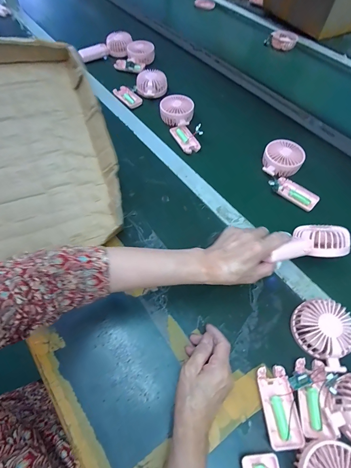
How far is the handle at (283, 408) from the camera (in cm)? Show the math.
Edge pixels: (274, 365), (292, 450)
Physical size ~ 11.7 cm
Size in the image = sqrt((292 - 274)**2 + (450 - 365)**2) = 87 px
Focal length ~ 260 px
Distance from the camera = focal length * physical size / size in the image = 260 * 11.7 / 87 = 35.0 cm
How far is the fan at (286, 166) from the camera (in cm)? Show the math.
Edge pixels: (282, 138), (305, 211)
Physical size ~ 16.9 cm
Size in the image = sqrt((305 - 282)**2 + (211 - 138)**2) = 77 px
Distance from the camera = focal length * physical size / size in the image = 260 * 16.9 / 77 = 57.1 cm
